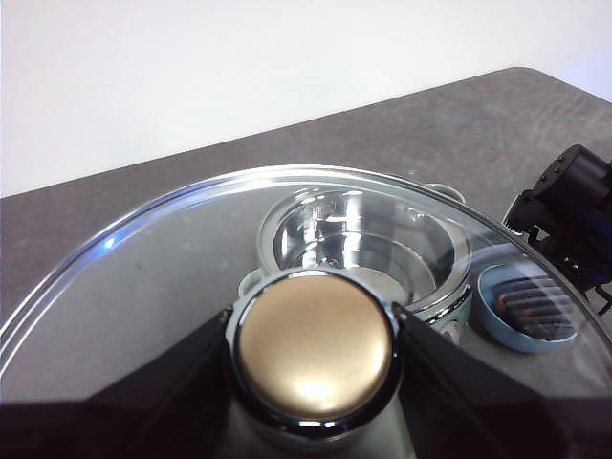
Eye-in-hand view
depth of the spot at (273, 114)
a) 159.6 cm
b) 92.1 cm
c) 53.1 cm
b) 92.1 cm
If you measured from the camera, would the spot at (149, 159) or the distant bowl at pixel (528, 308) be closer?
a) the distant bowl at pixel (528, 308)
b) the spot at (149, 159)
a) the distant bowl at pixel (528, 308)
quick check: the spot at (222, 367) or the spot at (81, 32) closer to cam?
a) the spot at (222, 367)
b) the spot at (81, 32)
a) the spot at (222, 367)
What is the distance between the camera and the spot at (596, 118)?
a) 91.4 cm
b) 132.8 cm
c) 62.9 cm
a) 91.4 cm
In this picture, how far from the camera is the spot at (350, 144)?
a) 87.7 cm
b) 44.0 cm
a) 87.7 cm
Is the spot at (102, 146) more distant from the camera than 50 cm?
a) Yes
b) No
a) Yes
